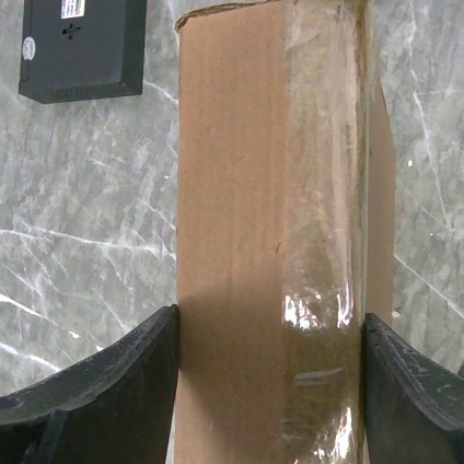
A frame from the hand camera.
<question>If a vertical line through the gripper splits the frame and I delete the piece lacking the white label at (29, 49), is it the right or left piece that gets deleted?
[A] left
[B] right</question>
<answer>[B] right</answer>
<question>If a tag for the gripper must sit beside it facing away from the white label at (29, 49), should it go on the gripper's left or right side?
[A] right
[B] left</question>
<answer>[A] right</answer>
